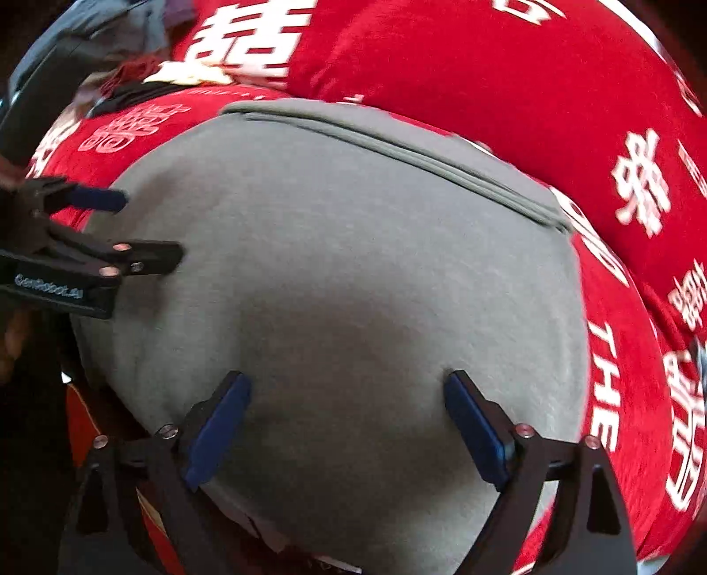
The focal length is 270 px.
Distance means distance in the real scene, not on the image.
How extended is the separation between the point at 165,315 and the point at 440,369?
13.9cm

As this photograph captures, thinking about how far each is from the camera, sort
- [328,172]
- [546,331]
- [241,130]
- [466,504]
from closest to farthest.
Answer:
[466,504] → [546,331] → [328,172] → [241,130]

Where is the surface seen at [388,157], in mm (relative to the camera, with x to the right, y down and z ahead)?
(37, -129, 217)

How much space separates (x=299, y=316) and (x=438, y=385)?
0.073m

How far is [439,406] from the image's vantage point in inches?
4.41

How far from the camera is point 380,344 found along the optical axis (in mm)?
124

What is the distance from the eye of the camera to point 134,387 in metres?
0.099

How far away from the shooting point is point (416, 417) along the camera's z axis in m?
0.109

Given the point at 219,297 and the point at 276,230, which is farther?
the point at 276,230

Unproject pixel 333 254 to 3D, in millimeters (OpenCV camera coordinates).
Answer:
(-7, -26, 148)

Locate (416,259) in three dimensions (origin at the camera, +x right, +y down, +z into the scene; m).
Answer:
(0.040, -0.024, 0.153)

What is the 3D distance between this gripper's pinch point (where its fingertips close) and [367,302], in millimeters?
38

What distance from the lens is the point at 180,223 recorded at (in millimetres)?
149

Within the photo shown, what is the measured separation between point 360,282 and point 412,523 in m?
0.120

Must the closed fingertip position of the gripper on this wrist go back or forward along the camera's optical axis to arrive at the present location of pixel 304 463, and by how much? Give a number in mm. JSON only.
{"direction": "back", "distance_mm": 34}

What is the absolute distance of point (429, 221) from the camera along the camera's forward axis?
173 millimetres

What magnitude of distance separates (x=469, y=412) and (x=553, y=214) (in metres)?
0.223

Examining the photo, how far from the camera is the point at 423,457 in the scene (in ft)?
0.328

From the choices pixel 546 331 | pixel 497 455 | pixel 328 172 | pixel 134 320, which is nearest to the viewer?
pixel 497 455

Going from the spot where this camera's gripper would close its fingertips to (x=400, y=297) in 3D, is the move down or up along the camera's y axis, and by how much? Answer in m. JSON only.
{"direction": "up", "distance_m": 0.039}

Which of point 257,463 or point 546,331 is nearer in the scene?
point 257,463

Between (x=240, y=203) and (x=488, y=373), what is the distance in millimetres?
179

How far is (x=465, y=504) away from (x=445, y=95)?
495 mm

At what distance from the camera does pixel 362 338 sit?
0.410 ft

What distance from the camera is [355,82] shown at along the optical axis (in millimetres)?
372

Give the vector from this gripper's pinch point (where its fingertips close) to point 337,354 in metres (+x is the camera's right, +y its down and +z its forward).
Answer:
(-0.005, -0.013, -0.009)

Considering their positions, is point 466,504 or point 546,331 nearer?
point 466,504
